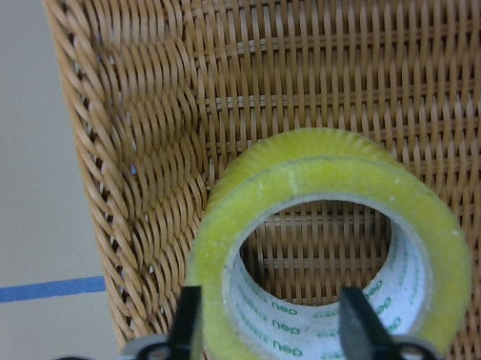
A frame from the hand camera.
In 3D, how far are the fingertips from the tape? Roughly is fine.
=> 6 cm
